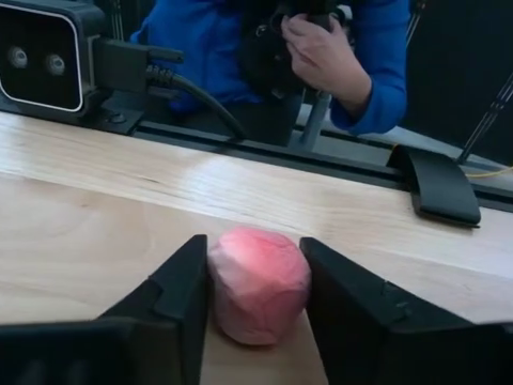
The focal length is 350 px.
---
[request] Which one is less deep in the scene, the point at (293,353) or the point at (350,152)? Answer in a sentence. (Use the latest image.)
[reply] Of the point at (293,353) and the point at (350,152), the shallower in depth is the point at (293,353).
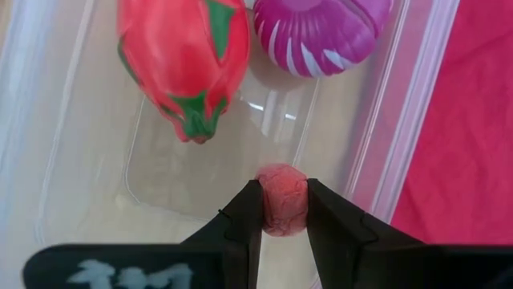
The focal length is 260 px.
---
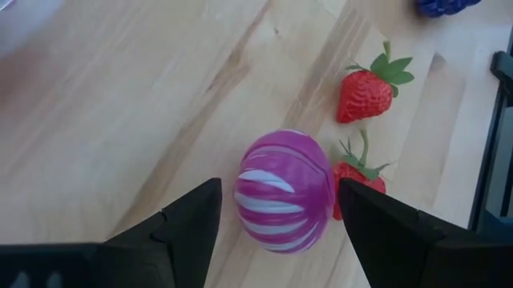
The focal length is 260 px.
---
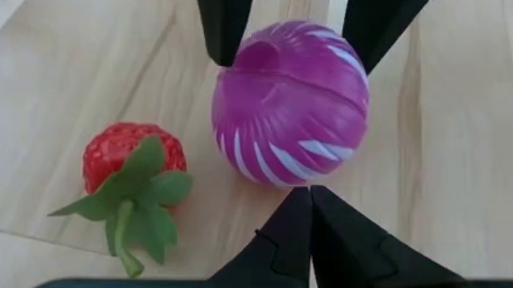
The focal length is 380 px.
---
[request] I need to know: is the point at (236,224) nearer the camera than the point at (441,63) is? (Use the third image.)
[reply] Yep.
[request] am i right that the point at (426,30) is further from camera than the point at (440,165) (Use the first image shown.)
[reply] Yep.
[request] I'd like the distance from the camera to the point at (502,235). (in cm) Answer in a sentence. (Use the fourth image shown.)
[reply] The camera is separated from the point at (502,235) by 13.2 centimeters.
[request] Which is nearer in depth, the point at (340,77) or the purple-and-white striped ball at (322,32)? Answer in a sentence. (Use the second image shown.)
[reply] Comparing the point at (340,77) and the purple-and-white striped ball at (322,32), the smaller distance from the camera belongs to the purple-and-white striped ball at (322,32).
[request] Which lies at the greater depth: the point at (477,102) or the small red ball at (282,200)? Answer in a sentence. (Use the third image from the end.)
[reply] Of the point at (477,102) and the small red ball at (282,200), the more remote from the camera is the point at (477,102).
